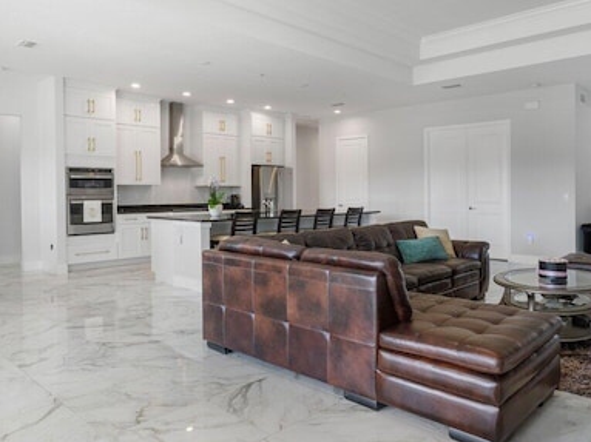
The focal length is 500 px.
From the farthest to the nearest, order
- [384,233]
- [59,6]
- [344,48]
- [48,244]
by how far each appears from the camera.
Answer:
[48,244], [344,48], [384,233], [59,6]

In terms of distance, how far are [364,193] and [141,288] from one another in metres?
5.17

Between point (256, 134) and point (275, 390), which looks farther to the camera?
point (256, 134)

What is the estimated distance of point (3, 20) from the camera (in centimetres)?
453

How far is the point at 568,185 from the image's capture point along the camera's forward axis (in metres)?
7.19

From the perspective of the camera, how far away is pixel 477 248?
202 inches

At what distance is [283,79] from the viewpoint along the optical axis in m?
6.77

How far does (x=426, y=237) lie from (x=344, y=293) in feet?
8.70

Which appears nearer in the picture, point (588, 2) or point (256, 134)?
point (588, 2)

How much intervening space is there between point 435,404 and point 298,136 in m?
10.2

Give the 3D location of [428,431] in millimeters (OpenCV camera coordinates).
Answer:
(629, 999, 2391)

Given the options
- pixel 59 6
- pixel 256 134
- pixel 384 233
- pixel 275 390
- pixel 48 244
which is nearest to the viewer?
pixel 275 390

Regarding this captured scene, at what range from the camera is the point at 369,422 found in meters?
2.48

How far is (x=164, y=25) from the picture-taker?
4.56 meters

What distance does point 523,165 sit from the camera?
7.62 metres

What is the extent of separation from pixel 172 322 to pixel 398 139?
20.0 ft

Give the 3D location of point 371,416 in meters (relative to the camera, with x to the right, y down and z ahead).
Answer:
(0.38, 0.99, 2.55)

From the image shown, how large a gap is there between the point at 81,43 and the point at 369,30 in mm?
3254

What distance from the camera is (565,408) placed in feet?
8.63

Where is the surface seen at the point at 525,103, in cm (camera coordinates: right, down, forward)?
(352, -180, 756)

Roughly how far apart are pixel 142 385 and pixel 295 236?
5.61ft

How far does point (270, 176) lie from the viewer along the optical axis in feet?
31.4

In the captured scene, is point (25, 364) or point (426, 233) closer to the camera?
point (25, 364)
